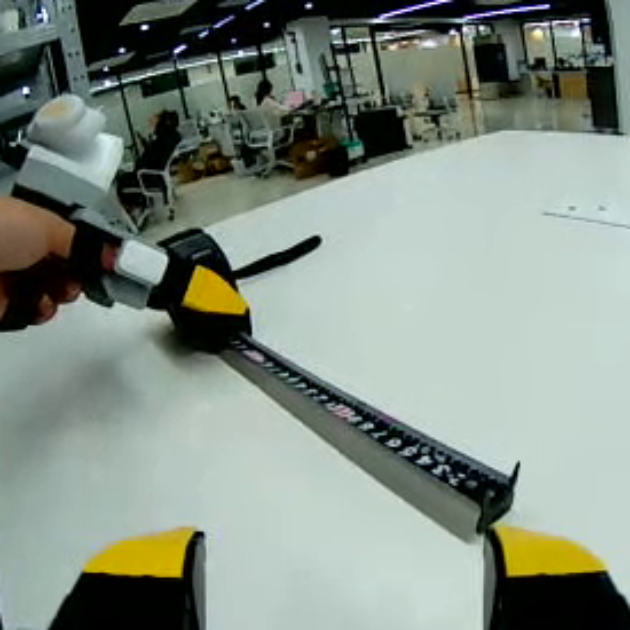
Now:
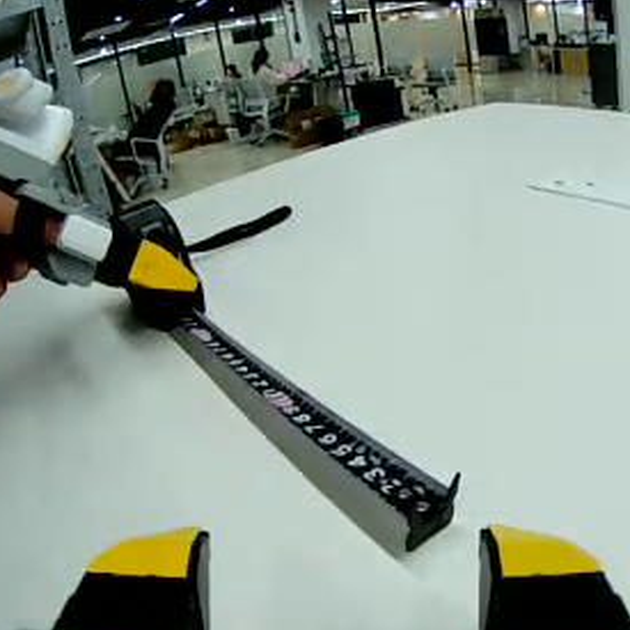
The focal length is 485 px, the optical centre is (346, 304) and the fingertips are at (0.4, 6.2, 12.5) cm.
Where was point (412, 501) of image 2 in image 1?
[481, 489]
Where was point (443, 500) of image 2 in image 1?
[505, 488]
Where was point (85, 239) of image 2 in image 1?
[143, 264]
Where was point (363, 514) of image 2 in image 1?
[433, 507]
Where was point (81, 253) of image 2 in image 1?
[138, 277]
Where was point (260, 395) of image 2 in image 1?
[325, 411]
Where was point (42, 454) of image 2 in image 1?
[98, 471]
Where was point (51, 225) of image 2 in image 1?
[108, 250]
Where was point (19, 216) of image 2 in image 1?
[76, 240]
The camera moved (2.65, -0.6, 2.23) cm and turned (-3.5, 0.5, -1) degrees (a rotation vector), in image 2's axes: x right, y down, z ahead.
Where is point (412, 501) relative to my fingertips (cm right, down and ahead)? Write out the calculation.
Match in image 1: (481, 489)
Lens distortion: too large to triangulate
Depth ≈ 15.7 cm
Right of the camera ≈ 2.3 cm
Down from the camera ≈ 6.8 cm
From the fingertips = (right, down, depth) - fingertips = (2.3, 6.8, 15.7) - (0.4, 6.2, 12.5) = (1.9, 0.6, 3.2) cm
Would the fingertips close on that exact spot? no
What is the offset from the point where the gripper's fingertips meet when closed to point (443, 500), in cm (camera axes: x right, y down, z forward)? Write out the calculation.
Match in image 1: (505, 488)
Lens distortion: too large to triangulate
Depth ≈ 15.5 cm
Right of the camera ≈ 3.3 cm
Down from the camera ≈ 6.7 cm
From the fingertips = (right, down, depth) - fingertips = (3.3, 6.7, 15.5) - (0.4, 6.2, 12.5) = (2.9, 0.5, 3.0) cm
Would the fingertips close on that exact spot? no
